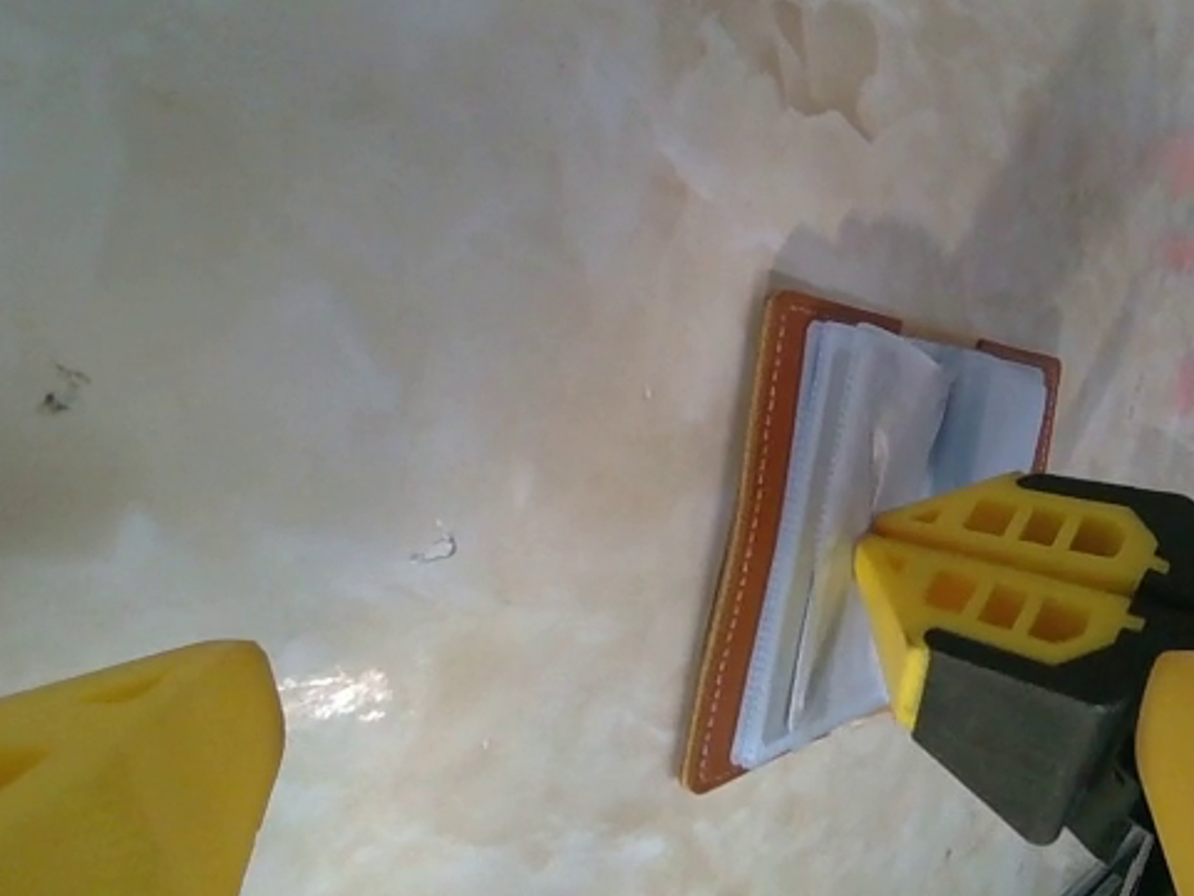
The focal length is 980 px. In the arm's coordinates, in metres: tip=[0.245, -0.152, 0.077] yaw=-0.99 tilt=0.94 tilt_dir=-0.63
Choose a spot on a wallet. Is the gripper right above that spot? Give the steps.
Wallet: pixel (879, 413)
Spot straight below the gripper: (338, 541)
Error right in the picture ≈ 0.126 m
Error up in the picture ≈ -0.003 m
Picture right, in the arm's axes = (cos(yaw), sin(yaw)) = (cos(-0.99), sin(-0.99)) = (0.549, -0.836)
Picture up, in the arm's axes = (-sin(yaw), cos(yaw)) = (0.836, 0.549)
Move = error right * picture right + error up * picture up = 0.126 * (0.549, -0.836) + (-0.003) * (0.836, 0.549) = (0.067, -0.107) m
Goal = tip + move = (0.245, -0.152) + (0.067, -0.107) = (0.312, -0.259) m
Distance to move = sqrt(0.067^2 + (-0.107)^2) = 0.126 m
Lined up (within 0.02 m)? 0.126 >= 0.02, so no
